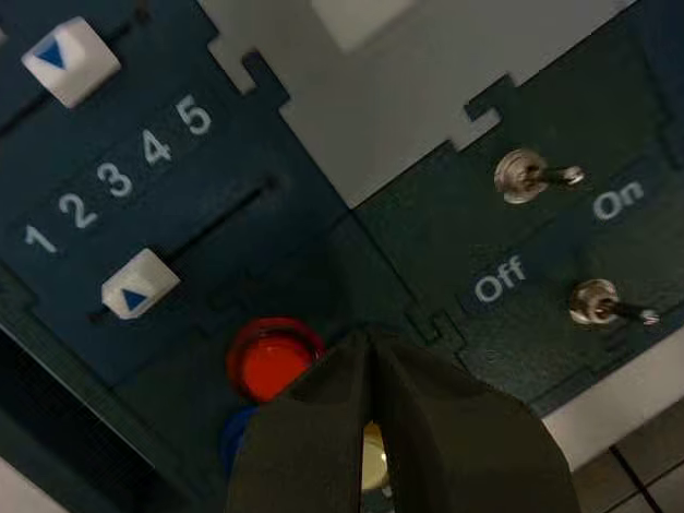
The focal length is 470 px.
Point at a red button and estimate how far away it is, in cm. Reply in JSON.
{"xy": [272, 359], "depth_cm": 15.3}
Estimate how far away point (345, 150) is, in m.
0.144
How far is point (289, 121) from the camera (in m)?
0.140
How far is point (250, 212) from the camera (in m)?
0.146
